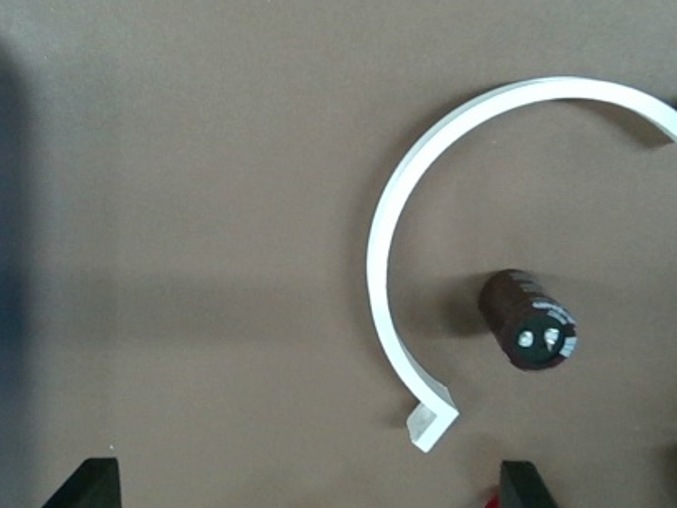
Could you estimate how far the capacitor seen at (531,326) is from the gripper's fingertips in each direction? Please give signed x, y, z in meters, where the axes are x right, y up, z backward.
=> (0.082, 0.034, -0.089)
